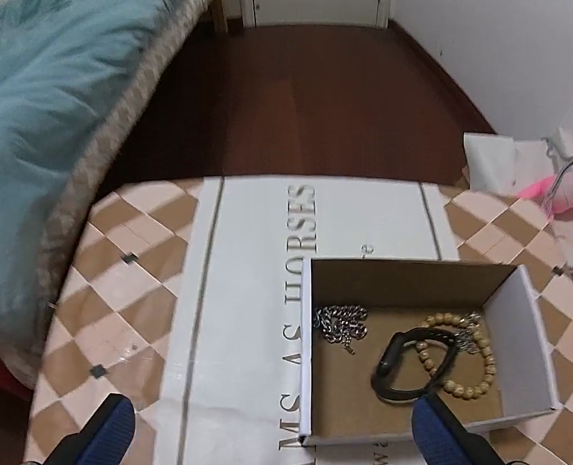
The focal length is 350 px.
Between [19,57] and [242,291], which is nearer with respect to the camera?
[242,291]

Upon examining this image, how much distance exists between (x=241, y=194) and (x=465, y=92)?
1369 mm

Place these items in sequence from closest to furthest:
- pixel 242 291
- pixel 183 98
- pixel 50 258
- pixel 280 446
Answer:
pixel 280 446, pixel 242 291, pixel 50 258, pixel 183 98

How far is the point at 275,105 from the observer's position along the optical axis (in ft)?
4.352

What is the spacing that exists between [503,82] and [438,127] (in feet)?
1.112

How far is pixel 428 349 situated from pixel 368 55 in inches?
70.53

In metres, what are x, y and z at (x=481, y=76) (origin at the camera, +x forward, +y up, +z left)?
(1.151, 0.652, -0.765)

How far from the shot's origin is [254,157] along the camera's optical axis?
1121 mm

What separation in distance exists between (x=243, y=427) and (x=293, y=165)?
93.8 cm

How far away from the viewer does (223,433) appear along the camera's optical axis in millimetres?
226

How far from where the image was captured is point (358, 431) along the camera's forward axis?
0.227 m

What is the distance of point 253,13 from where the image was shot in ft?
6.356

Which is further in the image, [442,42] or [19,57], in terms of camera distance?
[442,42]

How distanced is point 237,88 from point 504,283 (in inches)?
55.07

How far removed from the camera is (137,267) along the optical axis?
321 mm

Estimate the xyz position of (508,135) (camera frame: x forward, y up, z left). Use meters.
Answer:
(1.049, 0.379, -0.781)

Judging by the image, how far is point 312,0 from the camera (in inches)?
73.96

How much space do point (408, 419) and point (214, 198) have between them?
28.8 cm

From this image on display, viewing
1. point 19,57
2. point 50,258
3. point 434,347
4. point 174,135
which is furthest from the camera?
point 174,135

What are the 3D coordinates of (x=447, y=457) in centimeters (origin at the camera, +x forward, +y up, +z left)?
(7.5, -5.9, -4.6)

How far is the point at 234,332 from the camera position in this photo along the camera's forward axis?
280 millimetres

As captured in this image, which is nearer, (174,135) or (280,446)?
(280,446)

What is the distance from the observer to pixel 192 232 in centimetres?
34.7
